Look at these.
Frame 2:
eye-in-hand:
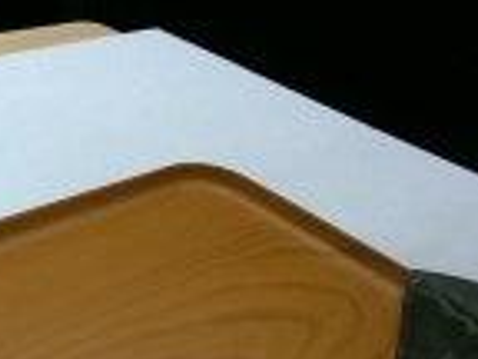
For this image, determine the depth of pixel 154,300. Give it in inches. 13.6 in.
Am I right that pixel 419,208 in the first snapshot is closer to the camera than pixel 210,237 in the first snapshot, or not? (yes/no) No.
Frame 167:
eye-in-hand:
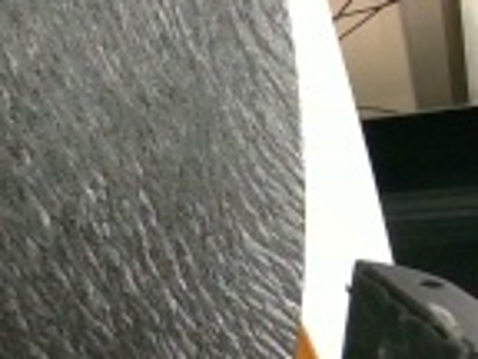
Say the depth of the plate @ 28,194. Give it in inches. 4.4 in.
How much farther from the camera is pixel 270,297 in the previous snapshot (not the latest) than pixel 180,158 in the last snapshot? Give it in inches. 8.1 in.
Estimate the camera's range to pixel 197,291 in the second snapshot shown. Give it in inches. 6.5 in.
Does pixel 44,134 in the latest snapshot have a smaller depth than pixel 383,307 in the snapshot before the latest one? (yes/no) Yes.
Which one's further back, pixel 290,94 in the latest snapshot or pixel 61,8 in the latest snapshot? Pixel 290,94 in the latest snapshot.
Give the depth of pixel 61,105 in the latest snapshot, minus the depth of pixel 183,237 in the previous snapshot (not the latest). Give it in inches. -10.9 in.
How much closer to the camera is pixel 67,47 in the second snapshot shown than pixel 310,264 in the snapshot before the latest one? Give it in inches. 11.1 in.
